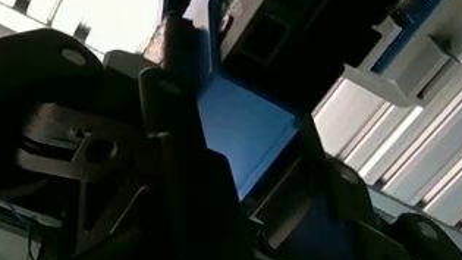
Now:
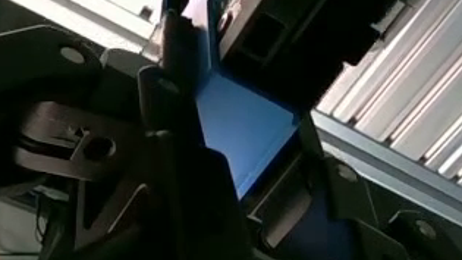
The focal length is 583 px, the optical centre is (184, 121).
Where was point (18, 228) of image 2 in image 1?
[9, 252]
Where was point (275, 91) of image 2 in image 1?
moved
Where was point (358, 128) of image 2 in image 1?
[386, 191]
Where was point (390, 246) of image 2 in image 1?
on the gripper
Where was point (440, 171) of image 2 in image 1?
out of view
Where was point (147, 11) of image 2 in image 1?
hidden
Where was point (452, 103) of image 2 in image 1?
out of view
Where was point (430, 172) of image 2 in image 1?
out of view
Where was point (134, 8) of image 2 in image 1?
hidden
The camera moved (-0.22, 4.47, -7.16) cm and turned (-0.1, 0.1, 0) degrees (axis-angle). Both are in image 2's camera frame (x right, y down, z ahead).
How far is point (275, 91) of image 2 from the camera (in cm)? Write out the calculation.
Match in image 1: it moved, so can't triangulate
Depth by eye: about 12.8 cm
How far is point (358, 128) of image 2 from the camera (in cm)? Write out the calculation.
Match in image 1: (386, 191)
Lens distortion: small
Without the rotation = (386, 191) rotated by (0.1, -0.1, 0) degrees = (385, 190)
Disparity in y = 190 - 128 = 62 px
Pixels from centre = 190 - 121 = 69 px
Depth = (focal length * move down - pixels from centre * move ahead) / disparity = (583 * 4.47 - 69 * (-7.16)) / 62 = (2606.01 - (-494.04)) / 62 = 3100.05 / 62 = 50.0 cm
